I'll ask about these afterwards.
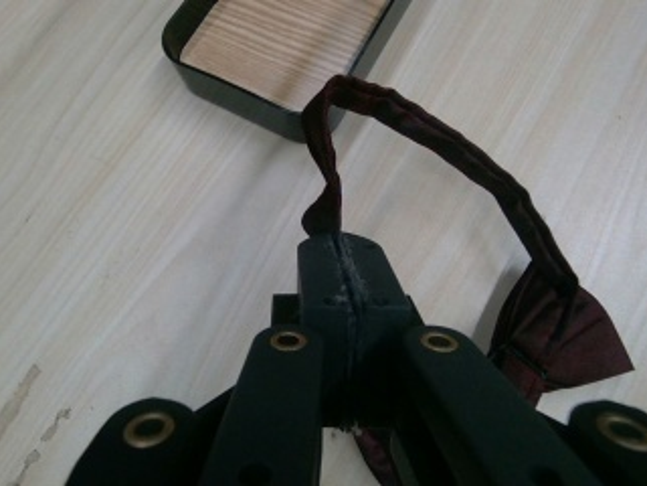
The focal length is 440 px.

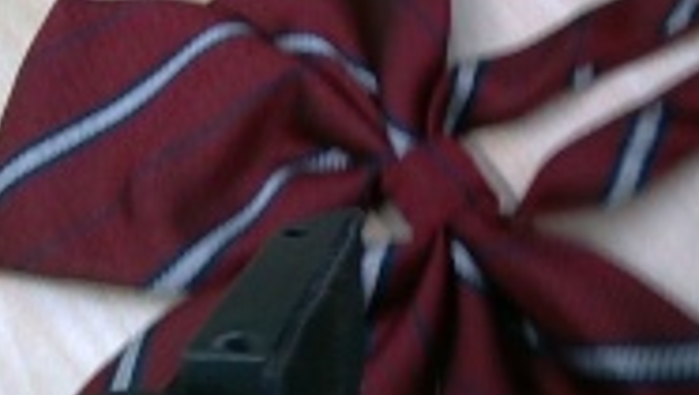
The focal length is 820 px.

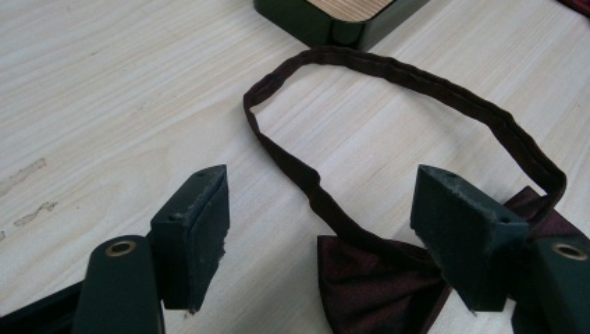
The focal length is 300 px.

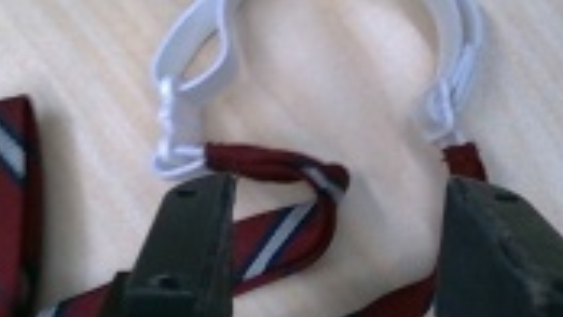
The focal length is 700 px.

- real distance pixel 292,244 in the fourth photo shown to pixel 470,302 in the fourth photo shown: 60 mm
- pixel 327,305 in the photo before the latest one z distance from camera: 127 mm
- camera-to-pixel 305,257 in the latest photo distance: 145 mm
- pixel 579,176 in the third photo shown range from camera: 168 mm
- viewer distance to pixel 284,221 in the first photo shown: 221 mm
